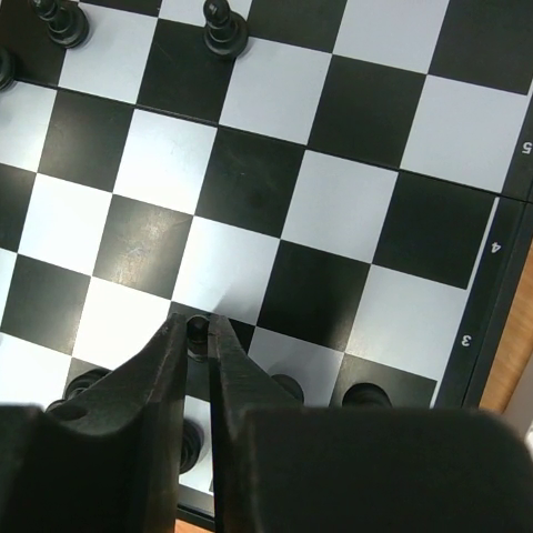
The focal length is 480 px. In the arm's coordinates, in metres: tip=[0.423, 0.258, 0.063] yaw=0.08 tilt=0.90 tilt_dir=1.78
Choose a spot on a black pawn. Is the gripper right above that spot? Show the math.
Black pawn: at (227, 27)
Where the gripper would land: (210, 320)
Error right in the picture ~ 0.007 m
Error up in the picture ~ 0.098 m
Picture right, in the arm's axes = (cos(yaw), sin(yaw)) = (cos(0.08), sin(0.08)) = (0.997, 0.080)
Picture up, in the arm's axes = (-sin(yaw), cos(yaw)) = (-0.080, 0.997)
Move = error right * picture right + error up * picture up = 0.007 * (0.997, 0.080) + 0.098 * (-0.080, 0.997) = (-0.001, 0.098) m
Goal = tip + move = (0.423, 0.258) + (-0.001, 0.098) = (0.422, 0.356) m
Distance to move = sqrt((-0.001)**2 + 0.098**2) = 0.098 m
Lined up (within 0.02 m)? 0.098 >= 0.02, so no
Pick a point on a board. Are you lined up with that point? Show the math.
Board: at (295, 189)
Where the gripper would land: (210, 320)
Error right in the picture ~ 0.030 m
Error up in the picture ~ 0.046 m
Picture right, in the arm's axes = (cos(yaw), sin(yaw)) = (cos(0.08), sin(0.08)) = (0.997, 0.080)
Picture up, in the arm's axes = (-sin(yaw), cos(yaw)) = (-0.080, 0.997)
Move = error right * picture right + error up * picture up = 0.030 * (0.997, 0.080) + 0.046 * (-0.080, 0.997) = (0.026, 0.048) m
Goal = tip + move = (0.423, 0.258) + (0.026, 0.048) = (0.449, 0.306) m
Distance to move = sqrt(0.026**2 + 0.048**2) = 0.055 m
Lined up (within 0.02 m)? 0.055 >= 0.02, so no
